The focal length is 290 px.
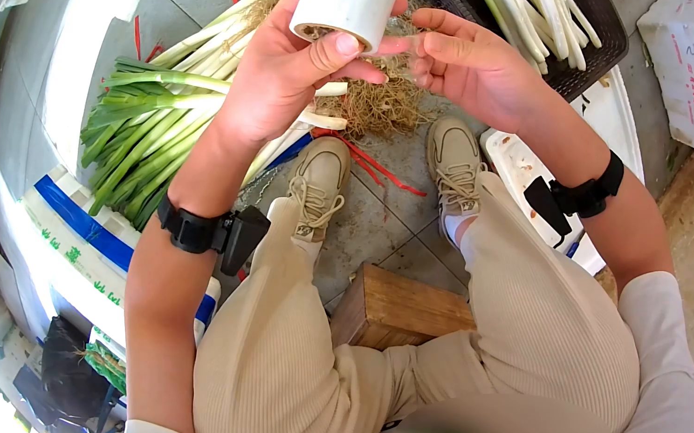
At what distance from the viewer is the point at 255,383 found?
19.8 cm

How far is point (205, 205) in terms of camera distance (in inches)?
8.71

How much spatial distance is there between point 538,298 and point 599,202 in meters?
0.113

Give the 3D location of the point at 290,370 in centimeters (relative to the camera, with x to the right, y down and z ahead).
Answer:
(-5.5, 14.1, 23.4)

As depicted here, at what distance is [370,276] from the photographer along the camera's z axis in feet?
2.023

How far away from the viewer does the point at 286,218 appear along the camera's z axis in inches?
14.12

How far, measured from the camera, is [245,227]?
249 millimetres

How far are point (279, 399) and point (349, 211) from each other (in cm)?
44.6

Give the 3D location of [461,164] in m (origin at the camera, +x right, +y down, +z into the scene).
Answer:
(0.210, -0.097, 0.494)

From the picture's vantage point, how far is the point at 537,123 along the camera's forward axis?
19.7 centimetres

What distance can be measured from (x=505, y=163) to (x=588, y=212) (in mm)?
337

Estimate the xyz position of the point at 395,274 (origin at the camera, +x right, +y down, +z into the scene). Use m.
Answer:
(0.113, 0.139, 0.669)

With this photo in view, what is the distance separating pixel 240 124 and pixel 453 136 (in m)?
0.410

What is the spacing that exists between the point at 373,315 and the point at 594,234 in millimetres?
391

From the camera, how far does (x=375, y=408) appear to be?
0.958 ft

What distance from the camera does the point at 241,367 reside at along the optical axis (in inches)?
8.03

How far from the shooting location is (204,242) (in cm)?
23.6
